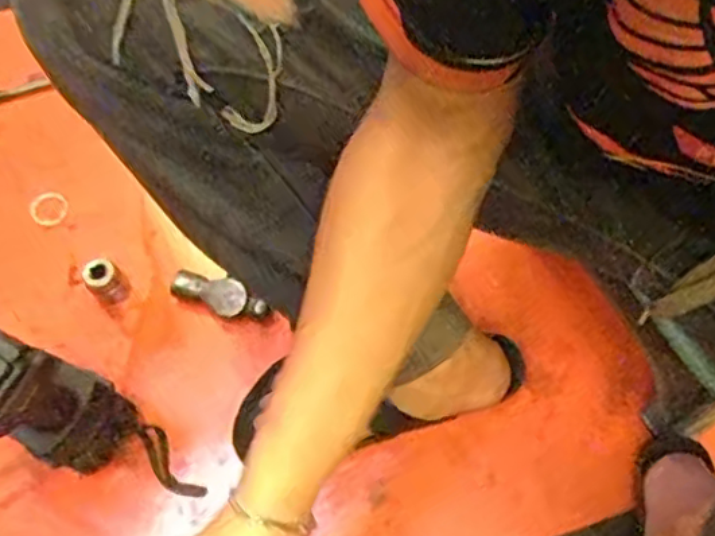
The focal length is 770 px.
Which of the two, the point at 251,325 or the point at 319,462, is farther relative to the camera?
the point at 251,325

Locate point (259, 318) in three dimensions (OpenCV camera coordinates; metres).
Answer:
(-0.097, 0.051, 0.768)

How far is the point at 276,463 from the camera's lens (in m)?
0.428

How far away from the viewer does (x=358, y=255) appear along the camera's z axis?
0.420 metres

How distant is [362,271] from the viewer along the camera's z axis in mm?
421

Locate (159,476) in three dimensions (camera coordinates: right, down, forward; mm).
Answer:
(-182, 193, 714)

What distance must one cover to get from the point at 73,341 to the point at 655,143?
0.611 metres

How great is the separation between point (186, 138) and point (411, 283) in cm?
16.6

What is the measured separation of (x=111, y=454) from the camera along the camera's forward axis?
72.4cm

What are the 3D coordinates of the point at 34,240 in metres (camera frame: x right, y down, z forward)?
(-0.341, -0.028, 0.841)

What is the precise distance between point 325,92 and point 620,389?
43.8 cm

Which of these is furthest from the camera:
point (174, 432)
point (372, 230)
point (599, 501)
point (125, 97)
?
point (174, 432)

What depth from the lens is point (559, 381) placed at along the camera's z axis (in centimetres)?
73.3

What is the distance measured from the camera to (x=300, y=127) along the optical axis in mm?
478

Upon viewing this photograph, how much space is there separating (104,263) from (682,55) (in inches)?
24.46

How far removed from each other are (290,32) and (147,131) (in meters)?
0.113

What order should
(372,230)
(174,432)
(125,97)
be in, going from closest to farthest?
1. (372,230)
2. (125,97)
3. (174,432)

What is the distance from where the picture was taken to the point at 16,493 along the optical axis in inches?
28.61

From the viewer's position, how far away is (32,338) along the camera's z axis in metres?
0.805

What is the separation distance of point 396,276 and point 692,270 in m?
0.203

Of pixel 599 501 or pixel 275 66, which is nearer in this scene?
pixel 275 66

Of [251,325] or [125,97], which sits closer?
[125,97]

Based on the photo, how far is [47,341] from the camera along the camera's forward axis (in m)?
0.800
